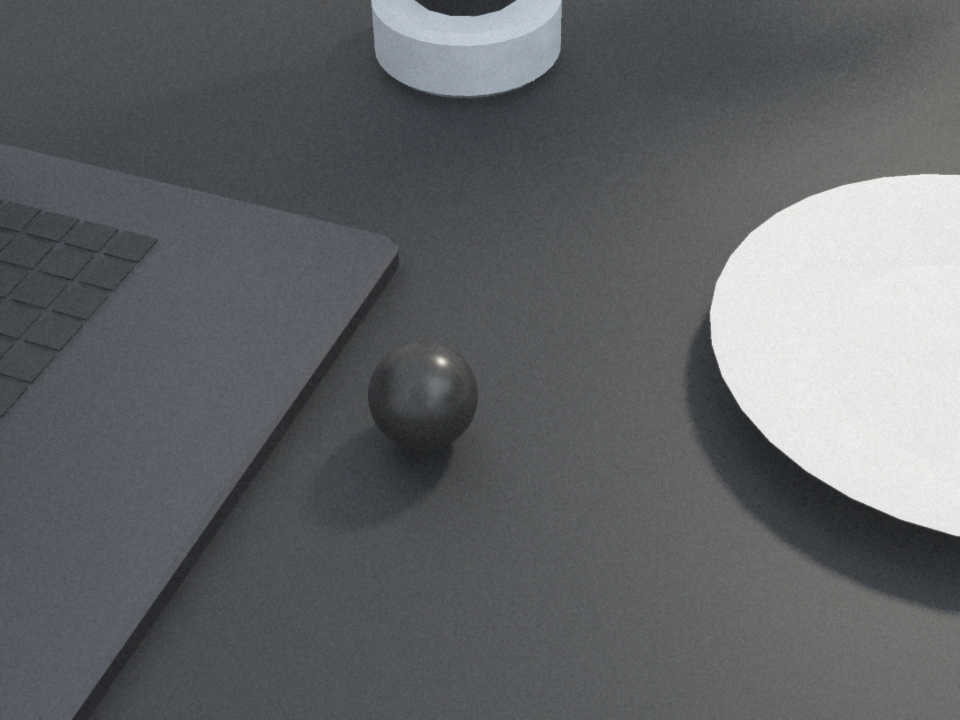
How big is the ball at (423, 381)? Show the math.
Actual span: about 3.9 cm
Edge pixels: (423, 340), (423, 450)
Span in pixels = 450 - 340 = 110 px
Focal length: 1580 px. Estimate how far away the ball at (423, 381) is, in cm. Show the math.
Depth = focal length * actual span / span in pixels = 1580 * 3.9 / 110 = 56.0 cm
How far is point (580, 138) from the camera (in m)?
0.720
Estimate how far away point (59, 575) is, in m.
0.520
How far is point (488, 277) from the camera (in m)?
0.648
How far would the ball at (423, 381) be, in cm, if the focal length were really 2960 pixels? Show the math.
Depth = focal length * actual span / span in pixels = 2960 * 3.9 / 110 = 104.9 cm
